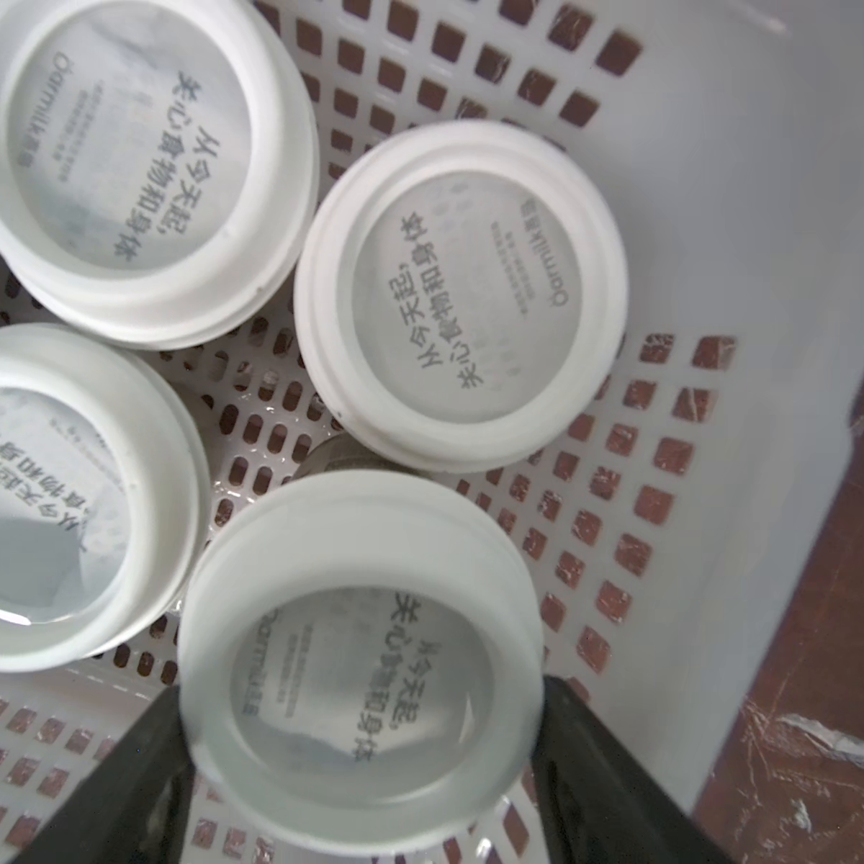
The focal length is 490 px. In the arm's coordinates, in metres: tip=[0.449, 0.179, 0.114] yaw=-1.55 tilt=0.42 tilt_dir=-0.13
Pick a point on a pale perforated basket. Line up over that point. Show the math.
Pale perforated basket: pixel (734, 225)
Spot straight below the gripper: (369, 701)
Offset right in the image: about 0.072 m
Offset up in the image: about 0.088 m
Image right, in the arm's axes = (cos(yaw), sin(yaw)) = (cos(-1.55), sin(-1.55)) = (0.021, -1.000)
Image up, in the arm's axes = (-sin(yaw), cos(yaw)) = (1.000, 0.021)
Move = offset right * image right + offset up * image up = 0.072 * (0.021, -1.000) + 0.088 * (1.000, 0.021) = (0.090, -0.070) m
Target = tip + move = (0.449, 0.179) + (0.090, -0.070) = (0.539, 0.109) m
Length of the move = sqrt(0.090^2 + (-0.070)^2) = 0.114 m
Lined up to begin with (within 0.02 m)? 0.114 >= 0.02, so no
